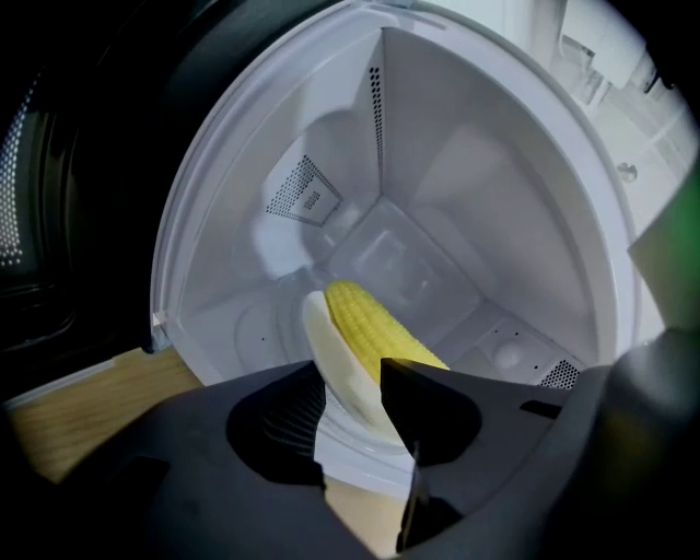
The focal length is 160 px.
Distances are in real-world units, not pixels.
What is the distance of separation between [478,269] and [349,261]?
0.751 feet

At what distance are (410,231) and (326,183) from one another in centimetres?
19.0

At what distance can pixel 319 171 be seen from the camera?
0.127 metres

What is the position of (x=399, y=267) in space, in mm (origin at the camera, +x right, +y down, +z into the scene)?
(90, -23, 308)

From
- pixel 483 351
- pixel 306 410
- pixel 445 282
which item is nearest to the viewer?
pixel 306 410

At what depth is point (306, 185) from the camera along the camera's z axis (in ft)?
0.442

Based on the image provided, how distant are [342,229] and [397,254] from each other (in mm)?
112

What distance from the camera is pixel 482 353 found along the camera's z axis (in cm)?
21.3

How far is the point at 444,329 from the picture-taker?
1.018 feet

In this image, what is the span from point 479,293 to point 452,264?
8.7cm

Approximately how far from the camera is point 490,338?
218mm

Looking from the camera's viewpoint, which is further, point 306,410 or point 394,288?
point 394,288

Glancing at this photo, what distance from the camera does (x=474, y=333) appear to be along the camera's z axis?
10.02 inches

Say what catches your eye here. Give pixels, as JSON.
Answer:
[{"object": "microwave", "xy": [493, 218]}]

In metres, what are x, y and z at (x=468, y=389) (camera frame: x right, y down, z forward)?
(0.043, 0.042, 0.047)

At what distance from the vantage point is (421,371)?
0.222ft

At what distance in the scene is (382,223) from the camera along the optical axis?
0.293m

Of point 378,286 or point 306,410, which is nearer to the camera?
point 306,410
